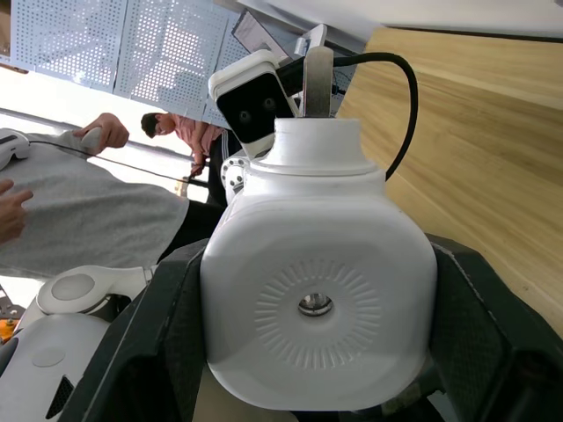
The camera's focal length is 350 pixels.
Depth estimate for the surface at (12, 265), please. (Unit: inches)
30.4
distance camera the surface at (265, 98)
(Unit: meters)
0.215
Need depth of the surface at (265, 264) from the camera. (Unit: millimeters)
76
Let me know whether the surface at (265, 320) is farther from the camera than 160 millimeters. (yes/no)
No
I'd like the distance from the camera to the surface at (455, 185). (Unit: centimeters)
38.6
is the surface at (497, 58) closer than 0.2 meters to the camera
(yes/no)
No
